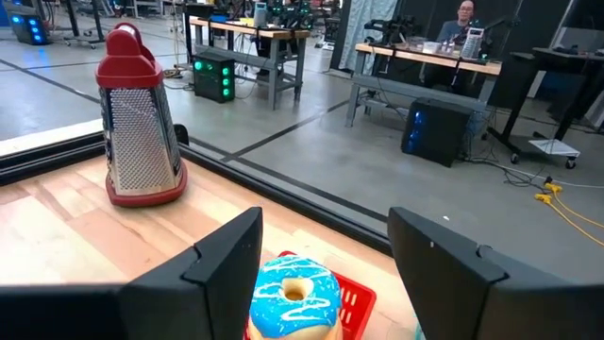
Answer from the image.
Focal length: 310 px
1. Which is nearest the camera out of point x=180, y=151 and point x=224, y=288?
Point x=224, y=288.
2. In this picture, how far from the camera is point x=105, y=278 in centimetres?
36.5 centimetres.
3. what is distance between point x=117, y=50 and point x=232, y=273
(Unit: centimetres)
42.4 centimetres.
